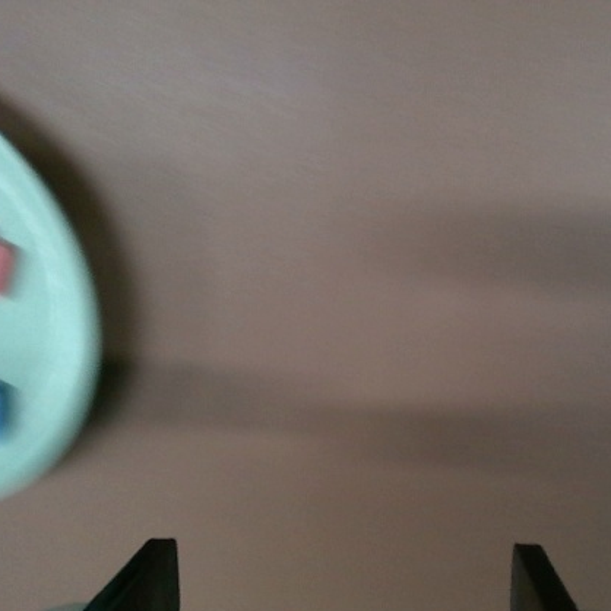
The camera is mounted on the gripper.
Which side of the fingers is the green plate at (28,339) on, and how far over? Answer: 14.9 cm to the left
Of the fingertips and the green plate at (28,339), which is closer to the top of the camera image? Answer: the green plate at (28,339)
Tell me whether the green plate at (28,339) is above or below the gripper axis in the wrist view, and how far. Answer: 6.2 cm up
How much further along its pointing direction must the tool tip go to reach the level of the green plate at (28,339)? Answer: 9.4 cm
